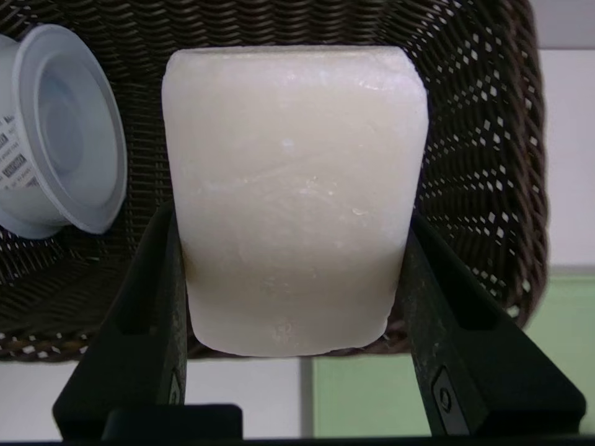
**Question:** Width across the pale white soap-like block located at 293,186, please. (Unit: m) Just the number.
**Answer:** 0.06

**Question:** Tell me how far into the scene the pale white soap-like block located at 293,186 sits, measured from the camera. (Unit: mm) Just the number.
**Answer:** 103

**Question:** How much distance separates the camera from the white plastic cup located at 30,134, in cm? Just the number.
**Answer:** 17

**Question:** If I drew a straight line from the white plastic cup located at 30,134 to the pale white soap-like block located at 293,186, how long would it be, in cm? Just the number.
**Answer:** 13

